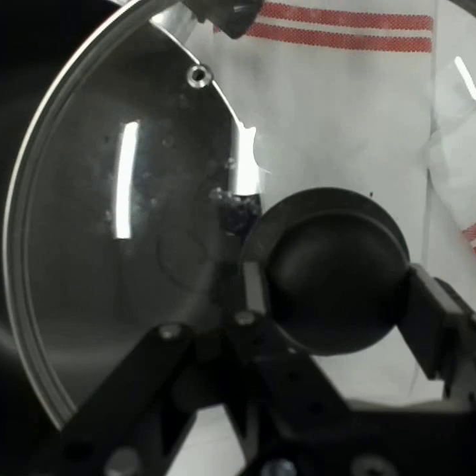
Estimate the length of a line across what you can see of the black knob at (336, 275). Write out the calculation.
True span ≈ 5.7 cm
Edge pixels: (299, 192), (368, 347)
Span in the image = √((368 - 299)² + (347 - 192)²) = 170 px
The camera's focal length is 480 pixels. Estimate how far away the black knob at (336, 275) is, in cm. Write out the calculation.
Depth = focal length · true span / span in the image = 480 · 5.7 / 170 = 16.1 cm
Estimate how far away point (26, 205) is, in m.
0.203
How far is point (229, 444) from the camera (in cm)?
35.9
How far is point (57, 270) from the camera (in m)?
0.208
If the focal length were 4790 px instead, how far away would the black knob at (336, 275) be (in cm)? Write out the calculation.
Depth = focal length · true span / span in the image = 4790 · 5.7 / 170 = 160.6 cm
